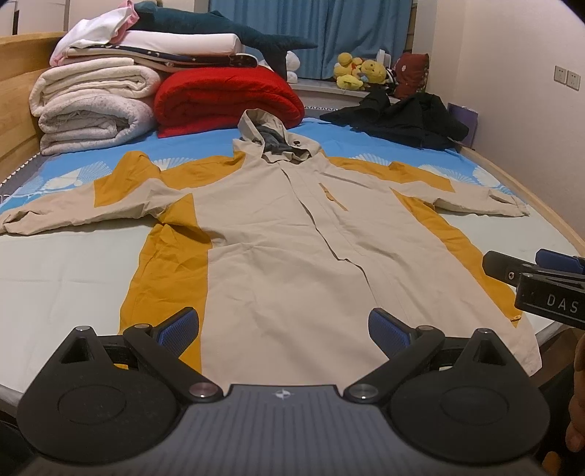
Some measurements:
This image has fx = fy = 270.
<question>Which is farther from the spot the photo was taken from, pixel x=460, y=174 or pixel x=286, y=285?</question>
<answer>Pixel x=460, y=174.</answer>
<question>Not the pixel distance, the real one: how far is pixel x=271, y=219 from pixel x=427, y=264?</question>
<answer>About 28.2 cm.</answer>
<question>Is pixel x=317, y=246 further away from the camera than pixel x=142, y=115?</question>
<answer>No.</answer>
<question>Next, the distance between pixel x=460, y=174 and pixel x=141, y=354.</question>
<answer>About 108.9 cm.</answer>
